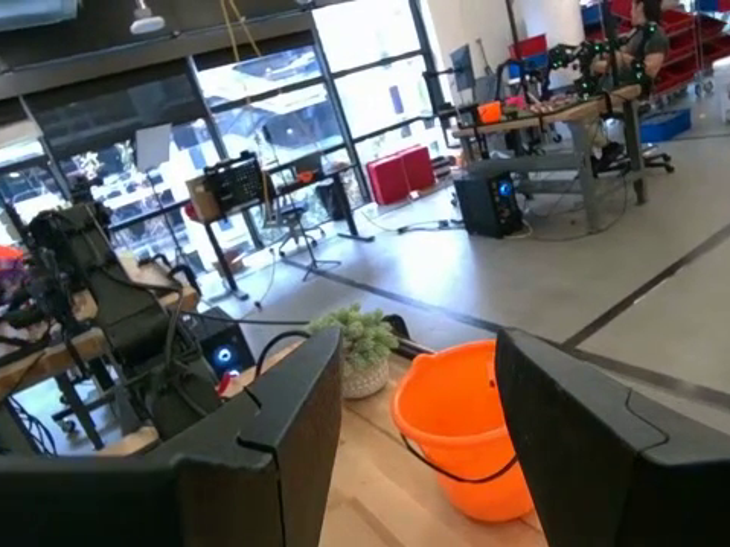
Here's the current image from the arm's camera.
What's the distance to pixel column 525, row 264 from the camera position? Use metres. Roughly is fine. 3.3
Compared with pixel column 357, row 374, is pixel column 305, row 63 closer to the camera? No.
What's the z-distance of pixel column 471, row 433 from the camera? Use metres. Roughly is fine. 0.6
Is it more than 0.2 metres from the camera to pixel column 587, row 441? No.
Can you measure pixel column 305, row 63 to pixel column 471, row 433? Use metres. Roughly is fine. 5.2
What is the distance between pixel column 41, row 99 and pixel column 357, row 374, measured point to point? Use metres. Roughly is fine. 4.7
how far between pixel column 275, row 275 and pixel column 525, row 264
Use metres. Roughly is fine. 2.6
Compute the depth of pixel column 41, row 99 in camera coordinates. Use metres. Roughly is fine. 4.2
